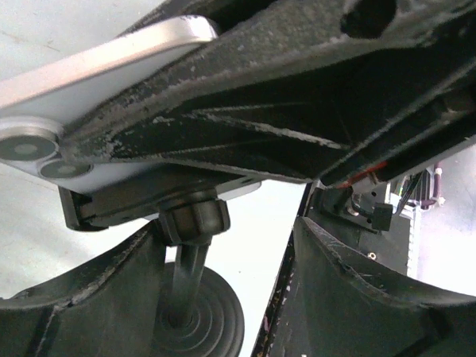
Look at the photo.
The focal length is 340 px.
1. Compared with the phone near x=13, y=115, is the clamp stand near x=191, y=227 further right or left in the photo?
right
2. As seen in the frame, should the clamp stand near x=191, y=227 be carried up or down to reach the phone near x=13, y=115?
up
3. Quick one: is the clamp stand near x=191, y=227 closer to the lens than the phone near x=13, y=115, or farther?
farther
